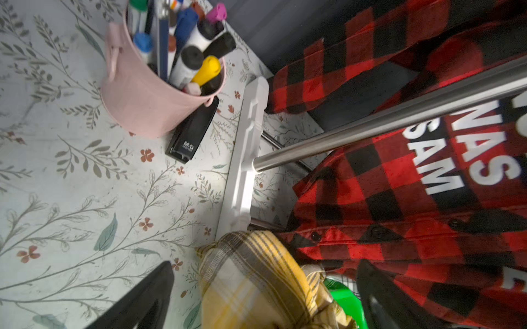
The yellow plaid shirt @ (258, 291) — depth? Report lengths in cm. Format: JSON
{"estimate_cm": 18.0}

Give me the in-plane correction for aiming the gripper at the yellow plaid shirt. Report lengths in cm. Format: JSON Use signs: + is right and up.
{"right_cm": -0.4, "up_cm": -9.7}

